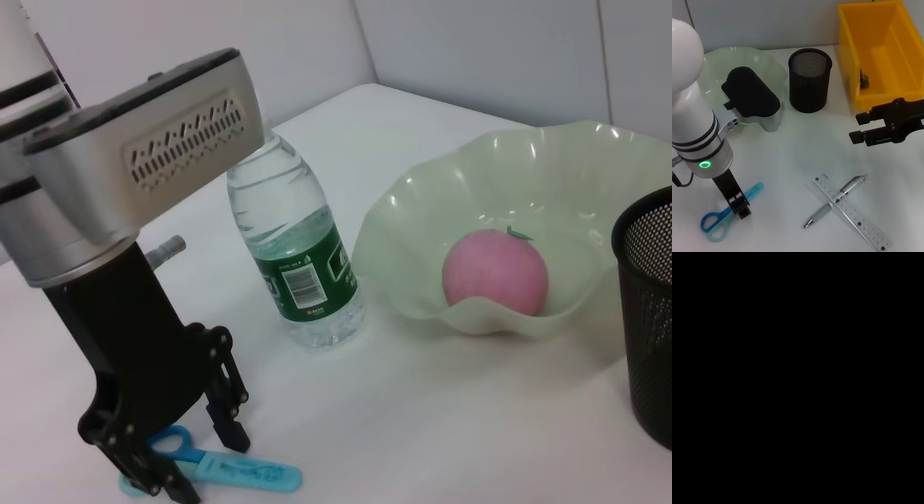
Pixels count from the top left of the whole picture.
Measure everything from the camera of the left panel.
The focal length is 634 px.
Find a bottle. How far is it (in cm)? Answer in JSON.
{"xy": [299, 262], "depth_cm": 40.1}
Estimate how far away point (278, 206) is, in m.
0.386
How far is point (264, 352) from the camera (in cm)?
46.1
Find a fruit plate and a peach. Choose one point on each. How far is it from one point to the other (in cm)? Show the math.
Fruit plate: at (494, 210), depth ≈ 49.1 cm
Peach: at (494, 275), depth ≈ 36.8 cm
Offset across the image ≈ 5.4 cm
Depth offset = 49.1 - 36.8 = 12.3 cm
Distance = √(offset across the image² + depth offset²) = √(5.4² + 12.3²) = 13.4 cm
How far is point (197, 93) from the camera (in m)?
0.276
